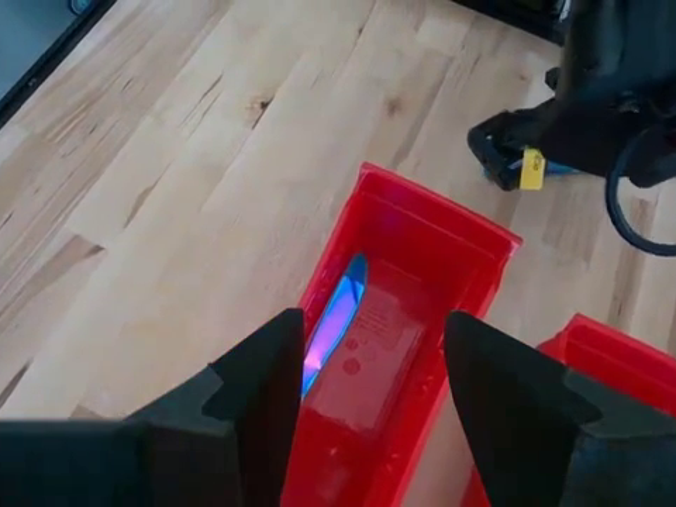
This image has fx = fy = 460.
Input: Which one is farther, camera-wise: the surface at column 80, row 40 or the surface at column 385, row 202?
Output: The surface at column 80, row 40.
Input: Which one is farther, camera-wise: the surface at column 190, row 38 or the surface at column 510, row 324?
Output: The surface at column 190, row 38.
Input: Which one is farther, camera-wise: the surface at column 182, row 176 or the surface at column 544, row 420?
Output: The surface at column 182, row 176.
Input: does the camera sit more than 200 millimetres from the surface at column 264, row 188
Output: Yes.
